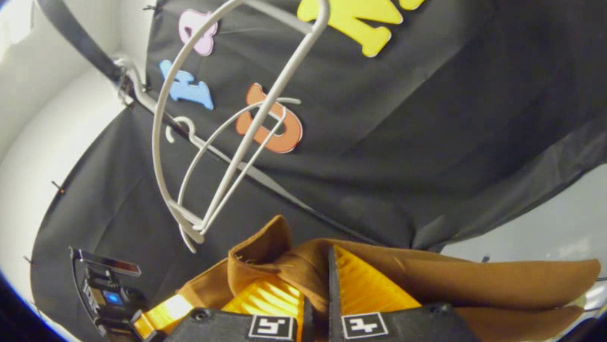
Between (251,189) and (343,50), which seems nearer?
(343,50)

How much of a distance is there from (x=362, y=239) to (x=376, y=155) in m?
0.485

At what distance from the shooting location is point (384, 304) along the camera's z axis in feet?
0.273

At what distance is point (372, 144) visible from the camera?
818 millimetres

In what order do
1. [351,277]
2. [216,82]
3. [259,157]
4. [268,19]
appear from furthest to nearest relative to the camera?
1. [259,157]
2. [216,82]
3. [268,19]
4. [351,277]

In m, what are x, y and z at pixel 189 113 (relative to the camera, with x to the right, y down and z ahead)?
(-0.524, -0.286, 0.992)

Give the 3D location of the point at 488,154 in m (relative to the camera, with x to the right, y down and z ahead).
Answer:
(0.674, -0.056, 0.690)

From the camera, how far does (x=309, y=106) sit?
789mm

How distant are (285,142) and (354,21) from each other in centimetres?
56.9

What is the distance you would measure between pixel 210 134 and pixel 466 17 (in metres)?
1.099

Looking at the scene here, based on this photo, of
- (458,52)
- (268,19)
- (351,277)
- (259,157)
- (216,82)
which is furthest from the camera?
(259,157)

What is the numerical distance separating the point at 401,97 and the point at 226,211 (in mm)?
890

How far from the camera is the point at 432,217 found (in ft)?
3.464

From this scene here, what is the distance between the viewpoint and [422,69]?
56.1cm

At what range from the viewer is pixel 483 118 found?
59.7 centimetres

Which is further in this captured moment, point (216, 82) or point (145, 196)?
point (145, 196)

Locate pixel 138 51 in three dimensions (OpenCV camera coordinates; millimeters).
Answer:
(-800, -611, 803)

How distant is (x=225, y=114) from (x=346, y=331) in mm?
982

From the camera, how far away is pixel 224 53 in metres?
0.735

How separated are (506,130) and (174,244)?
1.608 m

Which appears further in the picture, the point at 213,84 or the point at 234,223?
the point at 234,223

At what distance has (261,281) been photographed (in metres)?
0.110

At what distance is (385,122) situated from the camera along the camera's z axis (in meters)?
0.733
